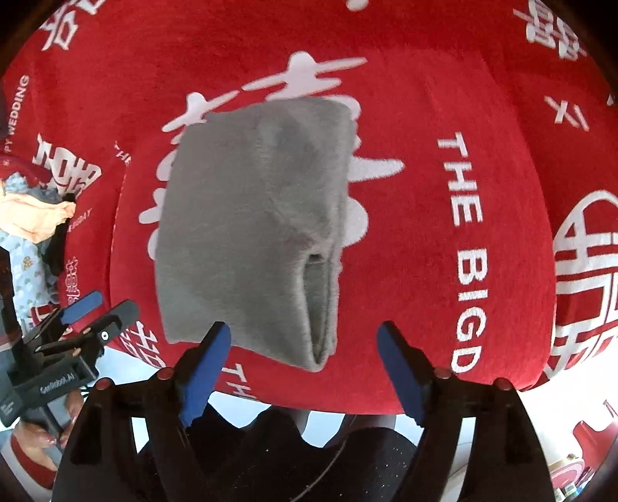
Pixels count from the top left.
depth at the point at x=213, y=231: 21.1 centimeters.
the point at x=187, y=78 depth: 26.4 centimeters.
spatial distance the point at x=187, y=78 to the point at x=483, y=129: 43.4 centimeters.
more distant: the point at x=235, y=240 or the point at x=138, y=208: The point at x=138, y=208.
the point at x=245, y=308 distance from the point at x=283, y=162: 13.3 centimeters.
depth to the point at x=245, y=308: 20.2 centimeters.
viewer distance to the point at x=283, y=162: 19.4 centimeters.
